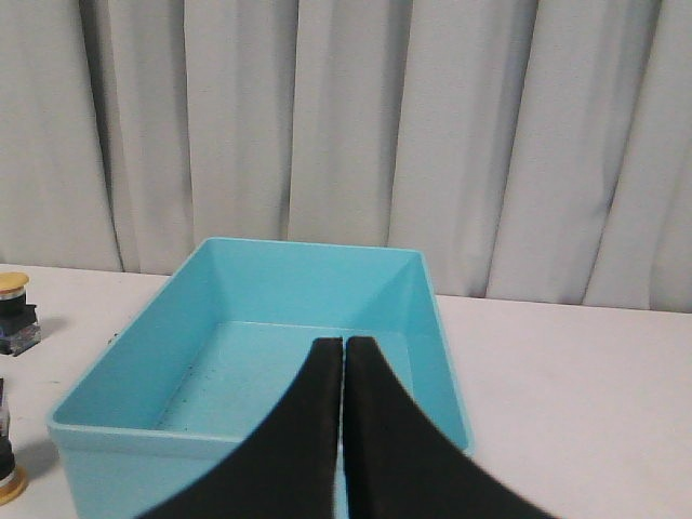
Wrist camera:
est. distance pixel <424, 129> to the box at <130, 357> - 381 millimeters
pixel <83, 470> / pixel <548, 393> distance - 403 millimeters
depth reading for pixel <424, 129> - 590 millimeters
the box at <130, 357> range from camera - 385 millimeters
measured depth of pixel <548, 393> - 514 millimeters
deeper object, pixel <218, 413> vs pixel <42, 23> - pixel <42, 23>
